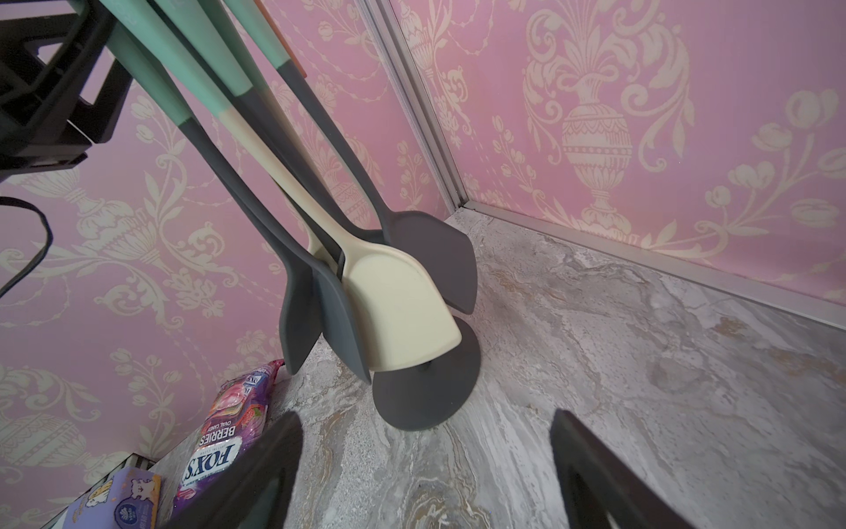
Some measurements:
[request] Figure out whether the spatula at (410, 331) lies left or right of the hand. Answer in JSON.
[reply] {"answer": "left"}
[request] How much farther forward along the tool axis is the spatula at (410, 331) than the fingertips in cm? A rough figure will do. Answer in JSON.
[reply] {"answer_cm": 11}
